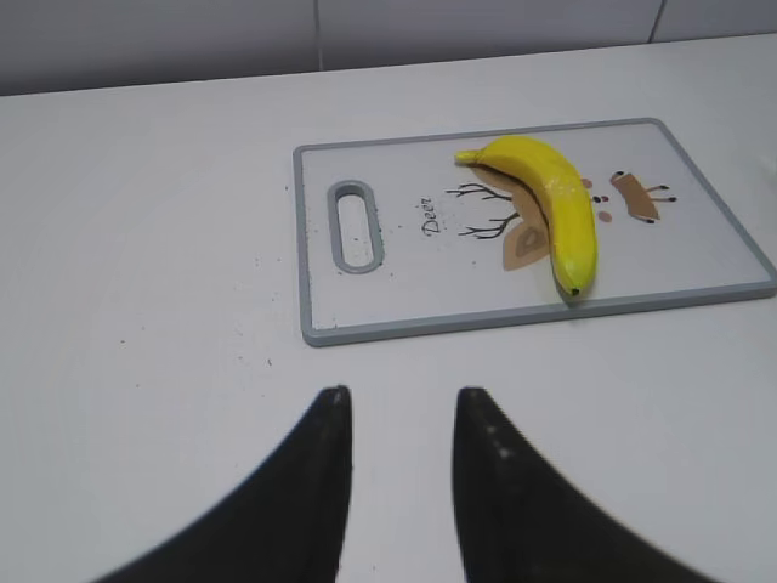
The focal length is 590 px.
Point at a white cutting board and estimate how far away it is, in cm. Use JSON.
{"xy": [435, 278], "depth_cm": 44.3}
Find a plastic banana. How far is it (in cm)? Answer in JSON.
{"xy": [529, 160], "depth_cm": 48.9}
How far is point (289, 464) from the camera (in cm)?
8.7
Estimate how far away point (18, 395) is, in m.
0.381
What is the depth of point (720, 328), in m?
0.424
